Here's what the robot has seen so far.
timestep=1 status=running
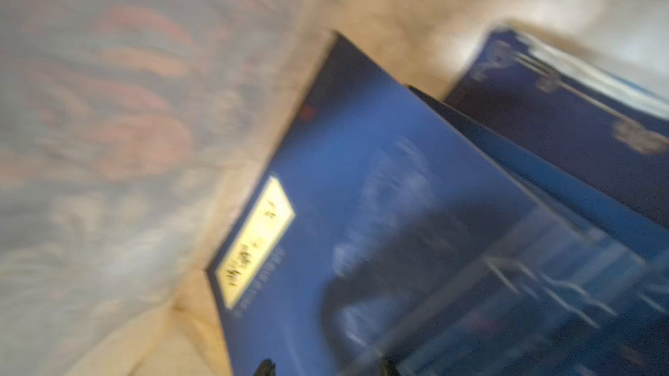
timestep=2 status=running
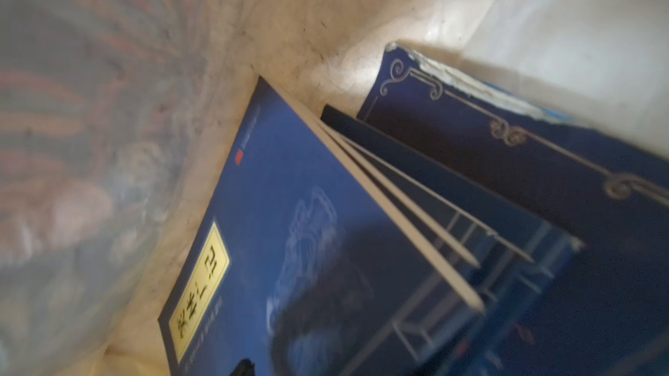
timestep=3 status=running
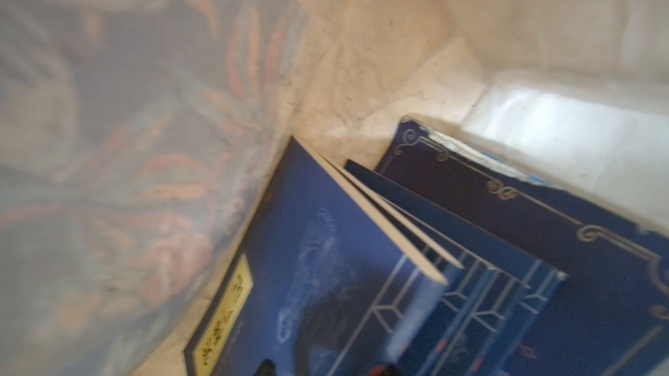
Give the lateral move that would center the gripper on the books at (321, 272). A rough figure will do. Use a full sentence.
The side offset from the fingertips to the books at (321, 272) works out to 3 millimeters to the left.
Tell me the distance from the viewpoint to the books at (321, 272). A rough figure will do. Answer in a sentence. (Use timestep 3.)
The camera's distance to the books at (321, 272) comes out to 123 millimeters.
